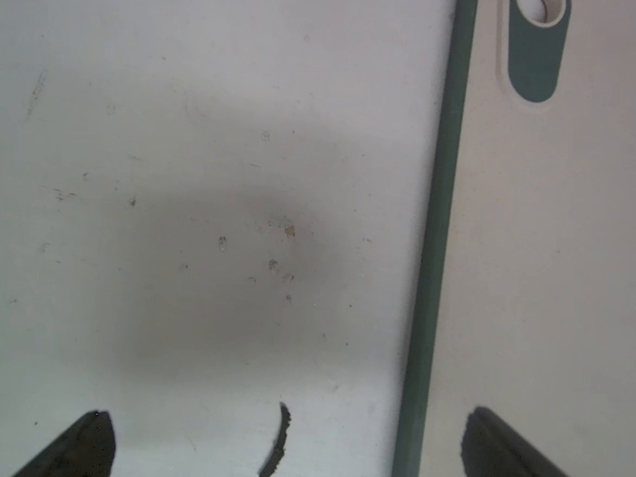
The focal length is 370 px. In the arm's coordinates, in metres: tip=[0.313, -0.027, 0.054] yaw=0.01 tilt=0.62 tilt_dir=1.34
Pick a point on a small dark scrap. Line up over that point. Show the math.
Small dark scrap: at (268, 470)
Going straight down, the gripper lands at: (271, 376)
Gap right in the picture ≈ -0.001 m
Gap up in the picture ≈ -0.032 m
Picture right, in the arm's axes = (cos(yaw), sin(yaw)) = (cos(0.01), sin(0.01)) = (1.000, 0.010)
Picture up, in the arm's axes = (-sin(yaw), cos(yaw)) = (-0.010, 1.000)
Move = gap right · picture right + gap up · picture up = -0.001 · (1.000, 0.010) + (-0.032) · (-0.010, 1.000) = (-0.001, -0.032) m
New position = tip + move = (0.313, -0.027) + (-0.001, -0.032) = (0.312, -0.059) m
Length of the move = √((-0.001)² + (-0.032)²) = 0.032 m
Already lined up (within 0.02 m)? 0.032 ≥ 0.02, so no
